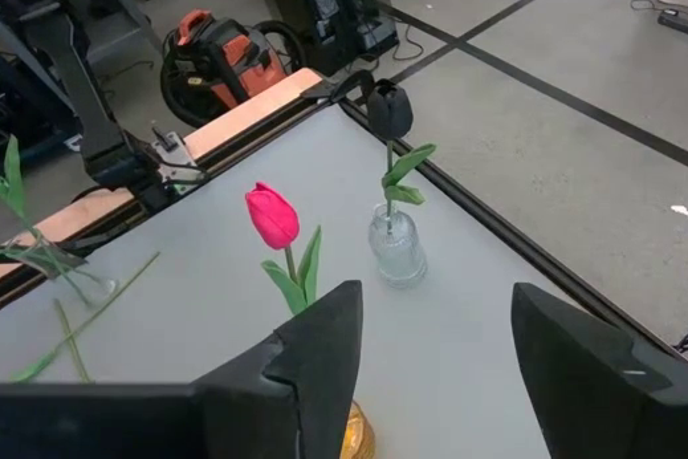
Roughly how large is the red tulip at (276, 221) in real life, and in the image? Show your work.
Physical size ~ 4.3 cm
Opposite edges: (248, 193), (294, 239)
Apparent size = sqrt((294 - 248)**2 + (239 - 193)**2) = 65 px
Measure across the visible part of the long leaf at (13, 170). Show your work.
Physical size ~ 9.3 cm
Opposite edges: (12, 135), (15, 211)
Apparent size = sqrt((15 - 12)**2 + (211 - 135)**2) = 76 px
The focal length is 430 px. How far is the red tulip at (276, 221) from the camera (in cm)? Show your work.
Distance = focal length * physical size / apparent size = 430 * 4.3 / 65 = 28.4 cm
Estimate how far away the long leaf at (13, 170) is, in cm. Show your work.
Distance = focal length * physical size / apparent size = 430 * 9.3 / 76 = 52.6 cm
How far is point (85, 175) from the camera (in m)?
2.263
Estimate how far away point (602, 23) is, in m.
2.275
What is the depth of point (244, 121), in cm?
84.5
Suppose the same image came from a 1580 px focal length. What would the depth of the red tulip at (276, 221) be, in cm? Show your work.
Distance = focal length * physical size / apparent size = 1580 * 4.3 / 65 = 104.5 cm
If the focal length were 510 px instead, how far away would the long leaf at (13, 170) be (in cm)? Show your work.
Distance = focal length * physical size / apparent size = 510 * 9.3 / 76 = 62.4 cm
